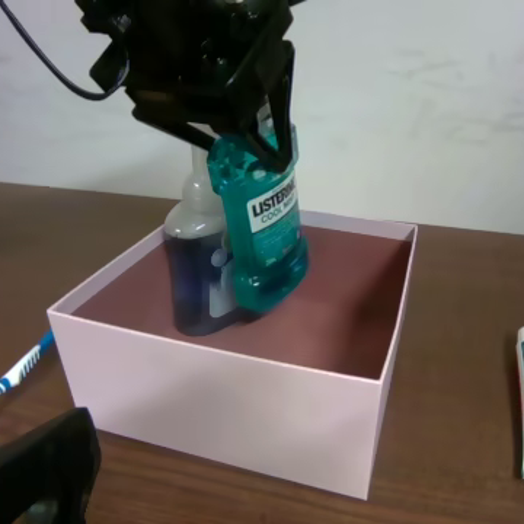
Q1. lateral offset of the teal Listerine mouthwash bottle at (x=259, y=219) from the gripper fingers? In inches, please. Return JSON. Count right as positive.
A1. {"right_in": -1.9}

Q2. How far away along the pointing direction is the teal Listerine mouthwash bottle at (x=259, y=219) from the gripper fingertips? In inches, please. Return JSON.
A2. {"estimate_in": 9.5}

